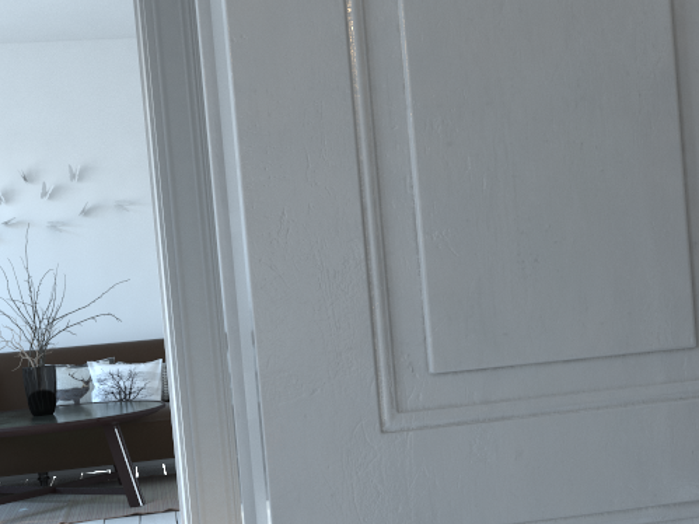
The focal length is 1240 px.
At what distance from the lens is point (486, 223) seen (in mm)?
1316

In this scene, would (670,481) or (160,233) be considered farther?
(160,233)

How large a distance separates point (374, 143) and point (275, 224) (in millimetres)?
136

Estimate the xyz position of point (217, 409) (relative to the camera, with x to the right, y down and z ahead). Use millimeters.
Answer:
(-455, 513, 4298)

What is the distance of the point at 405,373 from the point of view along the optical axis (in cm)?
130

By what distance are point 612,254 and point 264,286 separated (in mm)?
380

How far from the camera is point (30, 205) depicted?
815 cm

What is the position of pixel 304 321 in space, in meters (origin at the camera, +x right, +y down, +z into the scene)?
(-0.05, 0.06, 1.28)

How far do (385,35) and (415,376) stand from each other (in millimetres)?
357

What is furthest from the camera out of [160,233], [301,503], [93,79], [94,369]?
[93,79]

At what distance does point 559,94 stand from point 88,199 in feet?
23.4

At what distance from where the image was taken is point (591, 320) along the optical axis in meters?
1.33

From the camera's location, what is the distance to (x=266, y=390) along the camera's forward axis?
1.27 metres

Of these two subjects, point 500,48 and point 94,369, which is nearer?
point 500,48

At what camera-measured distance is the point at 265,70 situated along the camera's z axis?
1.28 meters

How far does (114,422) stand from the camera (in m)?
6.45

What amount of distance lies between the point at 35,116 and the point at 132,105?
62 centimetres

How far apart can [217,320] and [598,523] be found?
10.1 feet

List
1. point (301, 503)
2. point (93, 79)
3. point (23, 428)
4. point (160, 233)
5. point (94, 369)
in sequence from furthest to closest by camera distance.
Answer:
point (93, 79), point (94, 369), point (23, 428), point (160, 233), point (301, 503)

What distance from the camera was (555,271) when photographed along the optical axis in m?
1.33

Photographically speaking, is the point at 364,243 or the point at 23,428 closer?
the point at 364,243

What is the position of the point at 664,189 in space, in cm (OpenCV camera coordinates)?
(34, -8, 135)

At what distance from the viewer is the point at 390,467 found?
4.23ft
